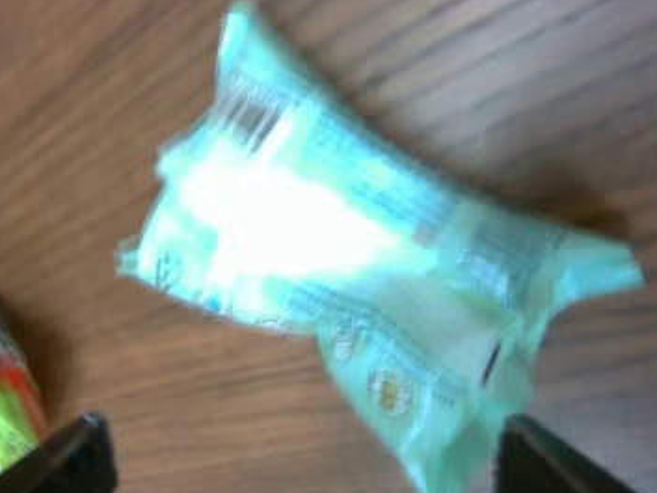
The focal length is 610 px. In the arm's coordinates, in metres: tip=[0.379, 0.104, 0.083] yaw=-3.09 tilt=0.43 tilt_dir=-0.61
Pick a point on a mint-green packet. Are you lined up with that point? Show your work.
Mint-green packet: pixel (313, 237)
Spot straight below the gripper: (378, 333)
Gap right in the picture ≈ -0.017 m
Gap up in the picture ≈ 0.022 m
Picture right, in the arm's axes = (cos(yaw), sin(yaw)) = (cos(-3.09), sin(-3.09)) = (-0.999, -0.052)
Picture up, in the arm's axes = (-sin(yaw), cos(yaw)) = (0.052, -0.999)
Move = gap right × picture right + gap up × picture up = -0.017 × (-0.999, -0.052) + 0.022 × (0.052, -0.999) = (0.018, -0.021) m
Goal = tip + move = (0.379, 0.104) + (0.018, -0.021) = (0.397, 0.083) m
Length of the move = √(0.018² + (-0.021)²) = 0.028 m
Lined up (within 0.02 m)? 0.028 ≥ 0.02, so no
